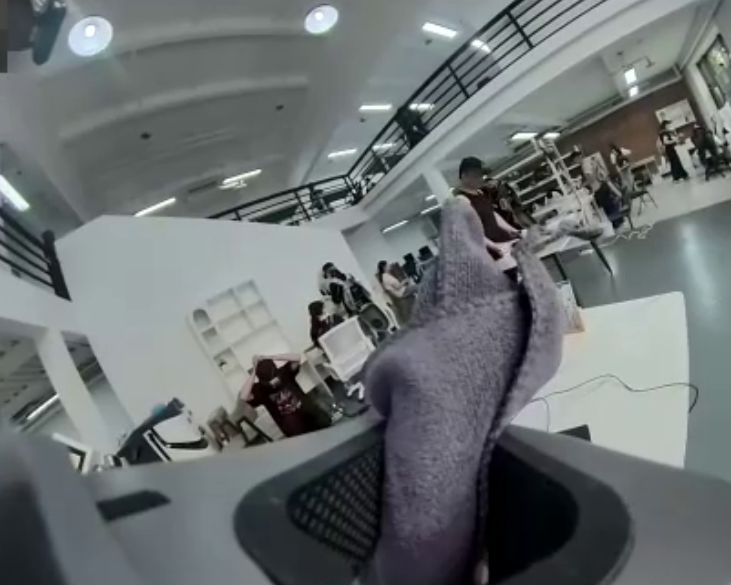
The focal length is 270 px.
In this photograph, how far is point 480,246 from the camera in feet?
0.332

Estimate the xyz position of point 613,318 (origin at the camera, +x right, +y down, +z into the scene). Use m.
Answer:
(0.629, 0.071, 0.520)

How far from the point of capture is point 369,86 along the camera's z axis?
4536mm

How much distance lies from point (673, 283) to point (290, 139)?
669.9 cm

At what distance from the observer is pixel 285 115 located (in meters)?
4.976

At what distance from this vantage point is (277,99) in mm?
4589

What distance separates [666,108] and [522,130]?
8.380 ft

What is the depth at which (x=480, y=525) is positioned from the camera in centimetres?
7.6

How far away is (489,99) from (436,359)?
462.6 centimetres

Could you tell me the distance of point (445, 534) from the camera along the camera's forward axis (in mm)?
74

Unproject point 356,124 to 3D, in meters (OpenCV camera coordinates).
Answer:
(-0.337, -3.540, 5.417)

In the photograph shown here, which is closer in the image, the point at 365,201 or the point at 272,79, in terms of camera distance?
the point at 272,79

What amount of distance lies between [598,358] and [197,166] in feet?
22.747

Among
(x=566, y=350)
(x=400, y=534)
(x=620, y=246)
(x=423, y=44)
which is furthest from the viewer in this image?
(x=423, y=44)

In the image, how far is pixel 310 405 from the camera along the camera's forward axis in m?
2.507

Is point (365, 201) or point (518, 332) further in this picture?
point (365, 201)

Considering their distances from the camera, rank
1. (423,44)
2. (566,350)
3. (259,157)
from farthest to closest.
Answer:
(259,157) → (423,44) → (566,350)

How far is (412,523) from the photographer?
77mm

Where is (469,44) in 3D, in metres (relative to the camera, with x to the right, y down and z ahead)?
(1.355, -3.897, 3.175)

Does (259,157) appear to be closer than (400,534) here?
No

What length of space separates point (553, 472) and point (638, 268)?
304.8 cm

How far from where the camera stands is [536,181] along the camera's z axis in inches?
138.77

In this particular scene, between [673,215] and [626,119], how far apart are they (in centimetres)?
207.6
